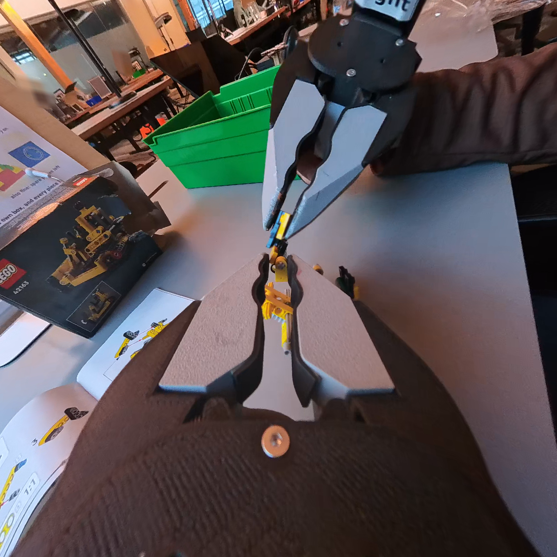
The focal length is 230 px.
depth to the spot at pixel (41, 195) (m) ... 0.3
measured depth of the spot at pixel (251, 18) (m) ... 2.7
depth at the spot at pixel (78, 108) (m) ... 4.0
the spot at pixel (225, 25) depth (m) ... 3.1
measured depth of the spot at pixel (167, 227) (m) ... 0.4
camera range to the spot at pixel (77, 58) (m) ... 4.6
